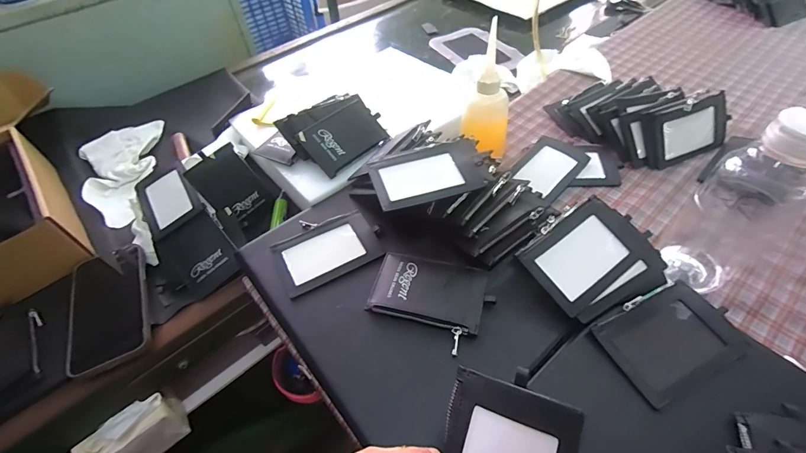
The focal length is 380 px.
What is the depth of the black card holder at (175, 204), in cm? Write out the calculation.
Edge pixels: (146, 220), (197, 193)
Actual size ≈ 7.8 cm
Apparent size = √((197 − 146)² + (220 − 193)²) = 58 px
Depth = focal length × actual size ÷ apparent size = 380 × 7.8 ÷ 58 = 51.1 cm
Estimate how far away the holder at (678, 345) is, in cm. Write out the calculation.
Edge pixels: (622, 373), (717, 310)
Actual size ≈ 10.0 cm
Apparent size = √((717 − 622)² + (373 − 310)²) = 114 px
Depth = focal length × actual size ÷ apparent size = 380 × 10.0 ÷ 114 = 33.3 cm
